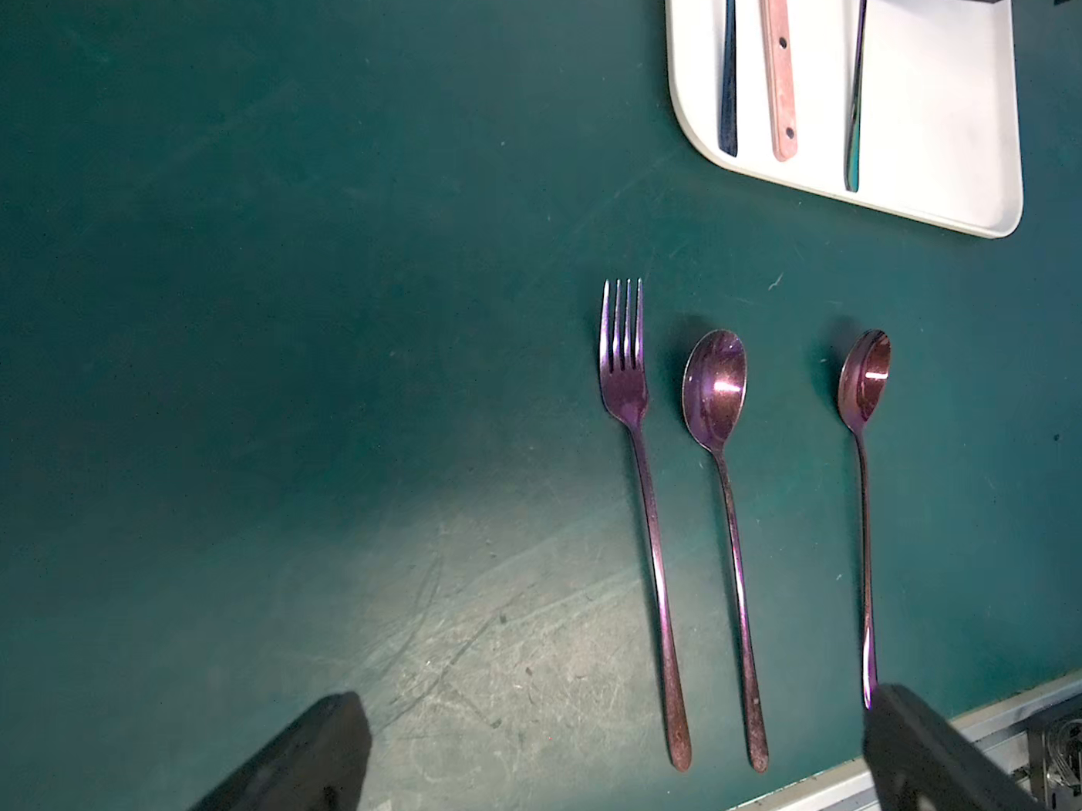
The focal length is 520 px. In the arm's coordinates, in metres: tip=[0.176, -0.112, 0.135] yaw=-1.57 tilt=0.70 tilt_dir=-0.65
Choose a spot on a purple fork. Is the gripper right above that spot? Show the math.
Purple fork: at (623, 378)
Spot straight below the gripper: (474, 543)
Error right in the picture ~ 0.064 m
Error up in the picture ~ 0.063 m
Picture right, in the arm's axes = (cos(yaw), sin(yaw)) = (cos(-1.57), sin(-1.57)) = (0.001, -1.000)
Picture up, in the arm's axes = (-sin(yaw), cos(yaw)) = (1.000, 0.001)
Move = error right * picture right + error up * picture up = 0.064 * (0.001, -1.000) + 0.063 * (1.000, 0.001) = (0.063, -0.064) m
New position = tip + move = (0.176, -0.112) + (0.063, -0.064) = (0.239, -0.176) m
Distance to move = sqrt(0.063**2 + (-0.064)**2) = 0.090 m
Lined up (within 0.02 m)? 0.090 >= 0.02, so no
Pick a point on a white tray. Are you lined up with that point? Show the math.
White tray: at (942, 157)
Spot straight below the gripper: (474, 543)
Error right in the picture ~ 0.308 m
Error up in the picture ~ 0.211 m
Picture right, in the arm's axes = (cos(yaw), sin(yaw)) = (cos(-1.57), sin(-1.57)) = (0.001, -1.000)
Picture up, in the arm's axes = (-sin(yaw), cos(yaw)) = (1.000, 0.001)
Move = error right * picture right + error up * picture up = 0.308 * (0.001, -1.000) + 0.211 * (1.000, 0.001) = (0.211, -0.308) m
New position = tip + move = (0.176, -0.112) + (0.211, -0.308) = (0.387, -0.420) m
Distance to move = sqrt(0.211**2 + (-0.308)**2) = 0.373 m
Lined up (within 0.02 m)? 0.373 >= 0.02, so no
